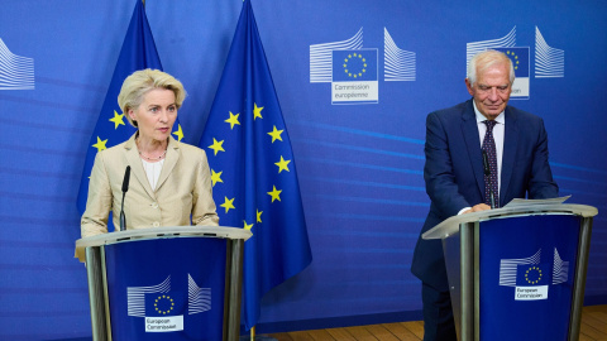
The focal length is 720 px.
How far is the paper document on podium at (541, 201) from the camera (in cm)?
224.4
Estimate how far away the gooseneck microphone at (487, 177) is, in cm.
264.6
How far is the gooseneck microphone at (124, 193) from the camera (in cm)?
240.4
